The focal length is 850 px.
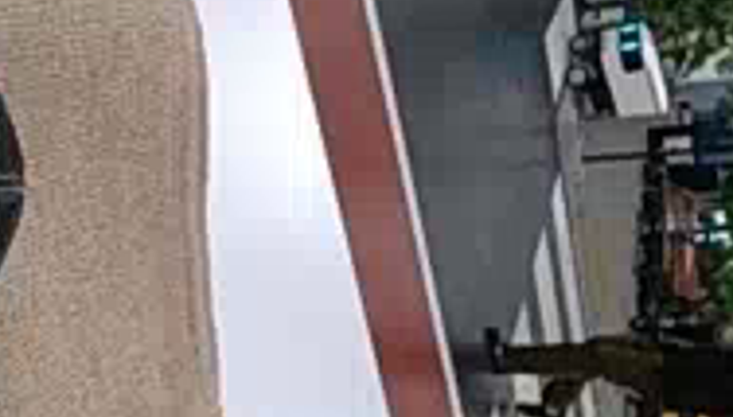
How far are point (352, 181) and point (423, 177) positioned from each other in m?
0.70

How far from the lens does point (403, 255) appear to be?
10.628ft

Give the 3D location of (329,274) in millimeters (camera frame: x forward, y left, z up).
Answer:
(435, 20, -34)

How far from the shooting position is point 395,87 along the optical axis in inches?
126.67

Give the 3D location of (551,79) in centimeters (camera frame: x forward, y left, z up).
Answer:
(660.5, -141.2, 99.7)

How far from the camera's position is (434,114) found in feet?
12.05

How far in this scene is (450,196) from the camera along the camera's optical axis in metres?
3.81

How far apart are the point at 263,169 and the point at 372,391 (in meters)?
0.16

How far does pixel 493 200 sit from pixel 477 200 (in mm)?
308

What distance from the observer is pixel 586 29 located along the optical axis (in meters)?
8.32

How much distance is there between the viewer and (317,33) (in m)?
2.59

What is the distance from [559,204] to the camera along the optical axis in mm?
6348

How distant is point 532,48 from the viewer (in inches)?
232.84

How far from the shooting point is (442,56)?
3855 mm

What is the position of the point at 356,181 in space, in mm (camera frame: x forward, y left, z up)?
(2849, 39, 94)
